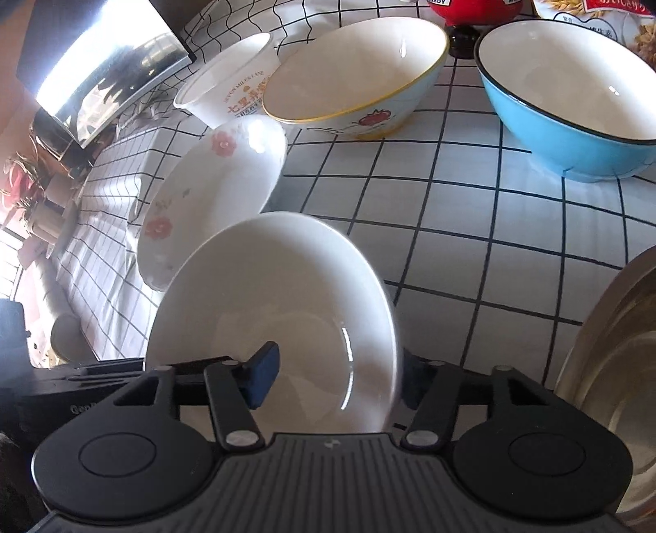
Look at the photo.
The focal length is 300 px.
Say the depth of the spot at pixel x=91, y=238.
49.1 cm.
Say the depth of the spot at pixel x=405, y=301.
17.8 cm.
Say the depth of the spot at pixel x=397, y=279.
18.6 cm.
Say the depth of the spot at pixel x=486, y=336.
14.9 cm.
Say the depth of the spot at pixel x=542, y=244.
15.1 cm.
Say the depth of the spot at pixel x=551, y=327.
13.3 cm.
